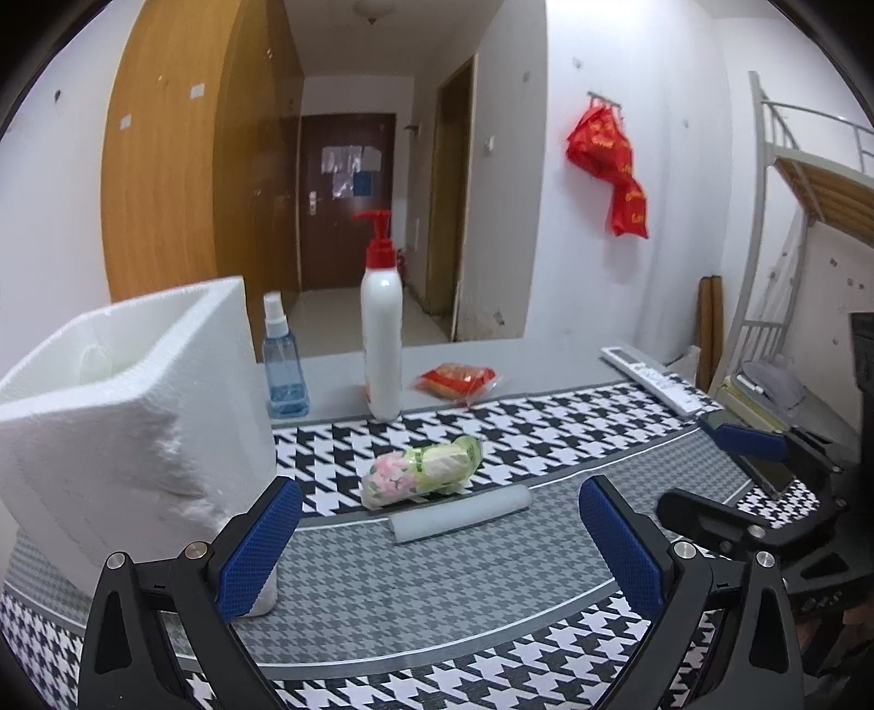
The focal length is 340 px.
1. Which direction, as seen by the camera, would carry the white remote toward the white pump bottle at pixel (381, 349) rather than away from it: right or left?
left
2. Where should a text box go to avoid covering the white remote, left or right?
left
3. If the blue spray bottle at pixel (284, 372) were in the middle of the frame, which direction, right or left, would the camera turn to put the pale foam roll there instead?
right
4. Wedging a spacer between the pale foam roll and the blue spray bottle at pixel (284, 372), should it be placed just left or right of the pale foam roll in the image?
left
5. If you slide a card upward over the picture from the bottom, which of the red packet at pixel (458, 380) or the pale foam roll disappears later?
the red packet
